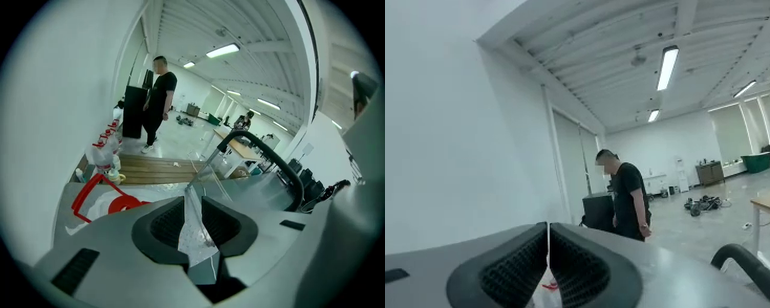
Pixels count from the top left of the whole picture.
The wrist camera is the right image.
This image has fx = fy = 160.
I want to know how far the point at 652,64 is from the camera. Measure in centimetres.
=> About 243.8cm.
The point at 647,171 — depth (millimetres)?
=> The depth is 5384mm.
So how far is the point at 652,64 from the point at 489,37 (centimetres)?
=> 254.5cm
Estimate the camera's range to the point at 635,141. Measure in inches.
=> I'd say 216.0in.
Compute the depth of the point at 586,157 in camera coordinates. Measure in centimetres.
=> I'd estimate 398.6cm.
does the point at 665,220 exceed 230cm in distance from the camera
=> yes
